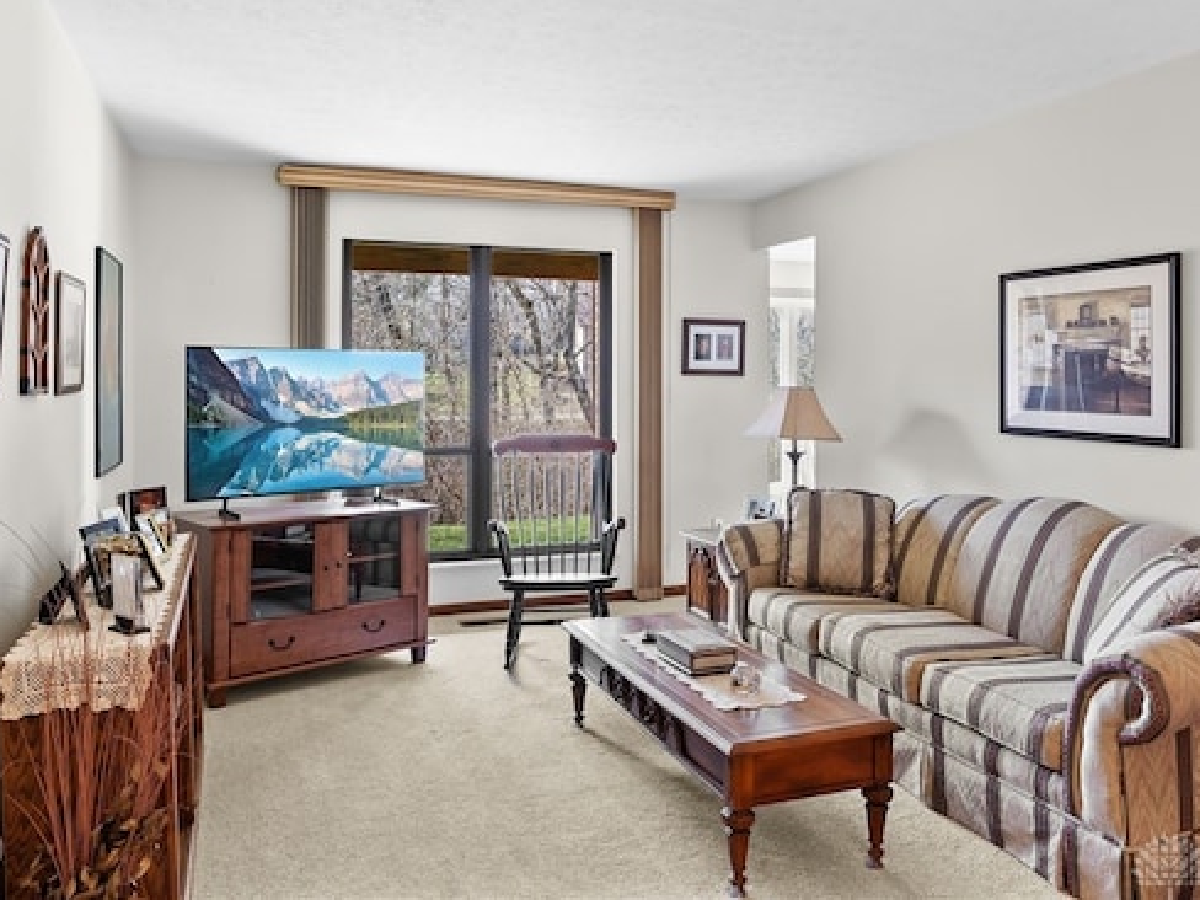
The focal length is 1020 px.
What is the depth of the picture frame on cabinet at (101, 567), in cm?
262.9
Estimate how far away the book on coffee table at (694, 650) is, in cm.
336.3
